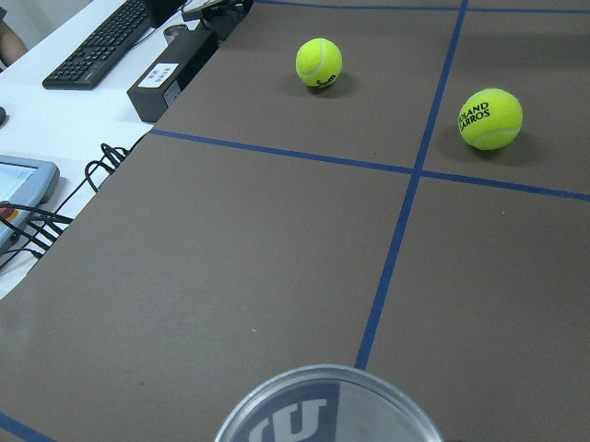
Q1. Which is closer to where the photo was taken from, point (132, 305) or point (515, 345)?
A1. point (515, 345)

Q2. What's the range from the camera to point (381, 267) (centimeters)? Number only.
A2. 44

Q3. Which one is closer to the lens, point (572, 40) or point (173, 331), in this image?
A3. point (173, 331)

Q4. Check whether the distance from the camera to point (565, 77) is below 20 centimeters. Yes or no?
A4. No

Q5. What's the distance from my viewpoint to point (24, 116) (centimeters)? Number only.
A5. 92

